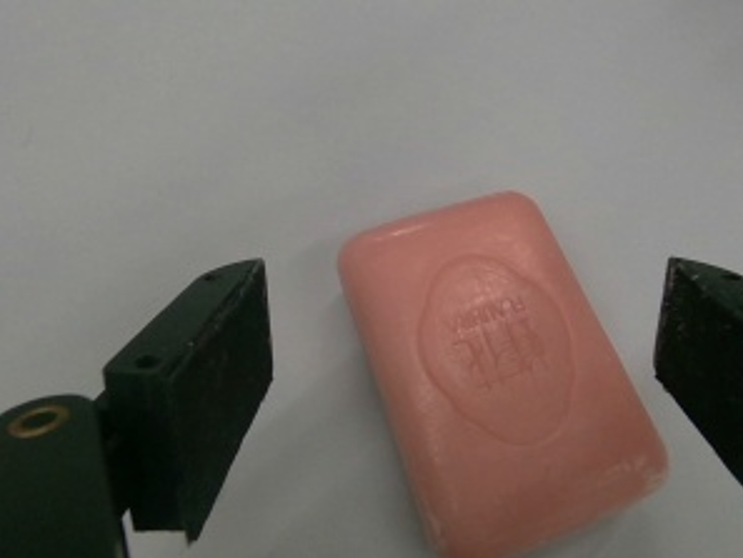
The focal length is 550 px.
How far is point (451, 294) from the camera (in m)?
0.12
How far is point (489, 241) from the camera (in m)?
0.13
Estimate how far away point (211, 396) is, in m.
0.08
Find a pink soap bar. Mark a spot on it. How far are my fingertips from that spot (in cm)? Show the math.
Where the fingertips would meet: pixel (454, 296), depth ≈ 11.4 cm
Pink soap bar: pixel (531, 444), depth ≈ 10.9 cm
Forward = object depth - fingertip depth = 10.9 - 11.4 = -0.5 cm
Right of the fingertips ≈ 1.5 cm
Down from the fingertips ≈ 2.9 cm
Straight-line distance = √(forward² + right² + down²) = √((-0.5)² + 1.5² + 2.9²) = 3.3 cm
